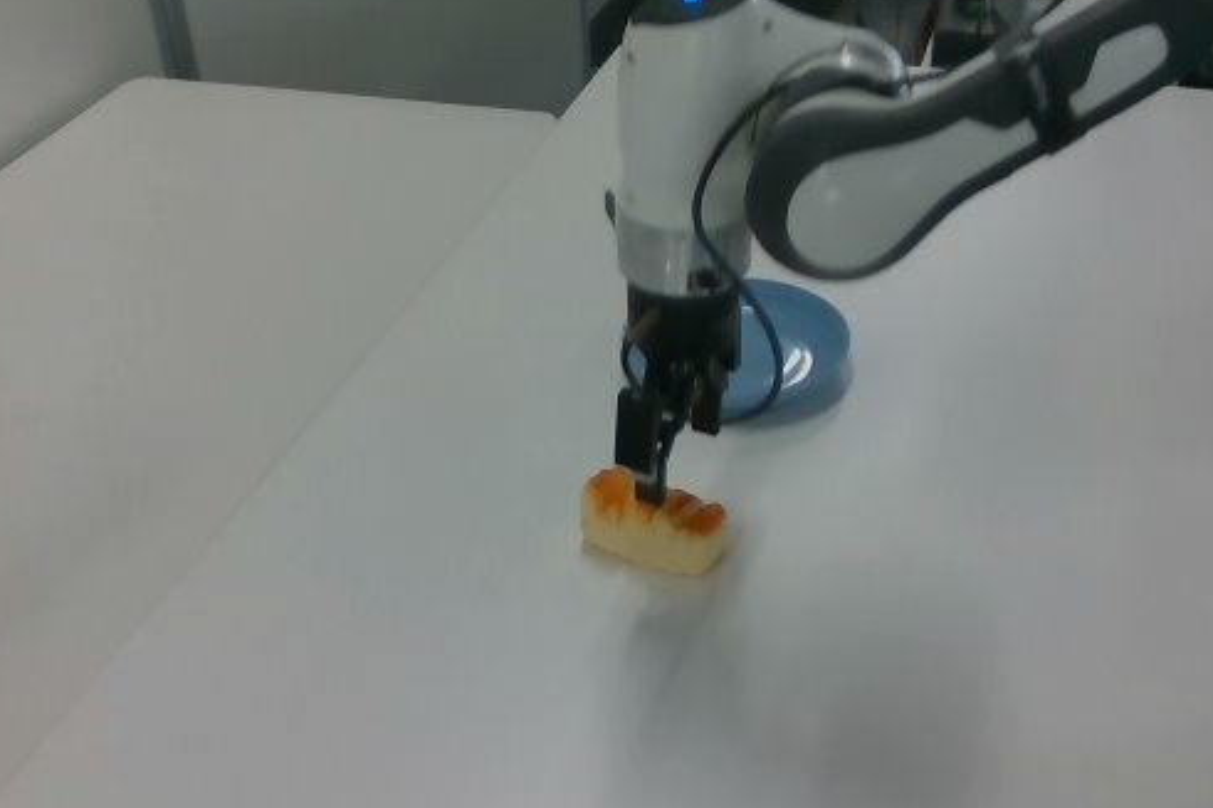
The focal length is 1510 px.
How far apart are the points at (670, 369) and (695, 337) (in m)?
0.031
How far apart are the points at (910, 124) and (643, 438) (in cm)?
28.6
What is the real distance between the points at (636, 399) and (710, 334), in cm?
6.3
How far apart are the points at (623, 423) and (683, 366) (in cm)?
5.7
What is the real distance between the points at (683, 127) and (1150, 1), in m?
0.255
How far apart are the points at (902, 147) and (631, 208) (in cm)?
19.2
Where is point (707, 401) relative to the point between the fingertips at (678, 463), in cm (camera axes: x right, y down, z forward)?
2.3, -4.5, 1.0
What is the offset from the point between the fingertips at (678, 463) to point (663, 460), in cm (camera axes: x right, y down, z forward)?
-1.7, -0.2, -6.7
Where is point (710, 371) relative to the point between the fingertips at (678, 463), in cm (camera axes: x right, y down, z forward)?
1.8, -6.3, -4.5
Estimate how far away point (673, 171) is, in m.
0.898
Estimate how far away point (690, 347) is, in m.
0.981
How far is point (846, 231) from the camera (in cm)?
81.2
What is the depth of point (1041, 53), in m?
0.772
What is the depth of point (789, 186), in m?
0.812
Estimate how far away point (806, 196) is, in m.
0.807
